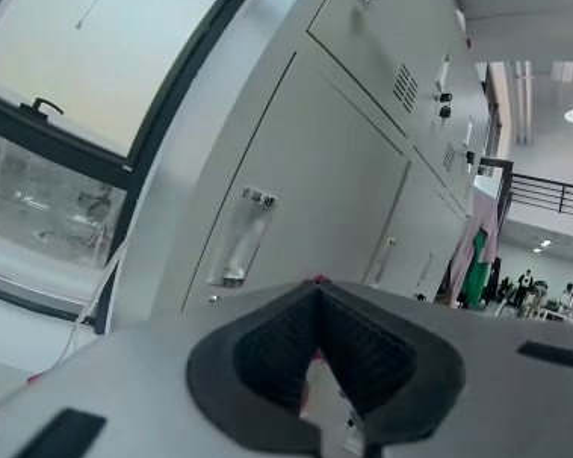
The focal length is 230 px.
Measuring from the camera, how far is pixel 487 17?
79.1cm

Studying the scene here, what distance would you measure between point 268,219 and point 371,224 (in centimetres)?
19.2

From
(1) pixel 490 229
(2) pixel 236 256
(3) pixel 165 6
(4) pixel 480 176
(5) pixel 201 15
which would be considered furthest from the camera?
(4) pixel 480 176

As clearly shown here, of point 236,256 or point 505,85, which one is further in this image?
point 505,85

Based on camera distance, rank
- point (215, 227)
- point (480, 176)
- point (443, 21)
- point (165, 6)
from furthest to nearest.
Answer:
point (480, 176), point (165, 6), point (443, 21), point (215, 227)

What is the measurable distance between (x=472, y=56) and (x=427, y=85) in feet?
1.27

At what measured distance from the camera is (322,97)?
0.23 metres

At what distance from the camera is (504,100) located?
10.736ft

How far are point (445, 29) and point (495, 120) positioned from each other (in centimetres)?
641.0

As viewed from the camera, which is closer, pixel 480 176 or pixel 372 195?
pixel 372 195

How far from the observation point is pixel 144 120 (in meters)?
0.68

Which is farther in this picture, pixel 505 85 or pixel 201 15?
pixel 505 85

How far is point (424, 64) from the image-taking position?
0.31m

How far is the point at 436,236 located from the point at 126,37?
47.11 inches

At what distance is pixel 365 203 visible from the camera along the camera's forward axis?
332 millimetres

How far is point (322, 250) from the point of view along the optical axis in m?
0.31

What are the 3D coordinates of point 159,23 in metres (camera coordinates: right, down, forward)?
(-0.490, -0.697, 0.559)

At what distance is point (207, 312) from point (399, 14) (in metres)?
0.45

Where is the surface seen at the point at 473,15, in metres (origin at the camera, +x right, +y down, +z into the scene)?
(1.370, -1.483, 0.851)

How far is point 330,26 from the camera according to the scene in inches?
7.58

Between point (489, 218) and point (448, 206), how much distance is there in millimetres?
994

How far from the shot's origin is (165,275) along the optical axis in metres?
0.21

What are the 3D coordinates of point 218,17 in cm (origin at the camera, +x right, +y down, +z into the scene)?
(-28.9, -77.9, 62.0)
